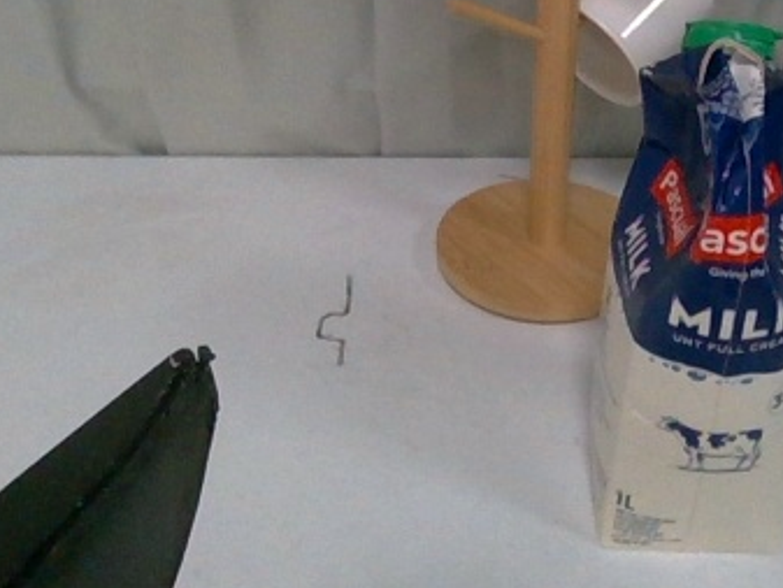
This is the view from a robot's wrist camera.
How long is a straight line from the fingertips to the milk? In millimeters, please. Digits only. 205
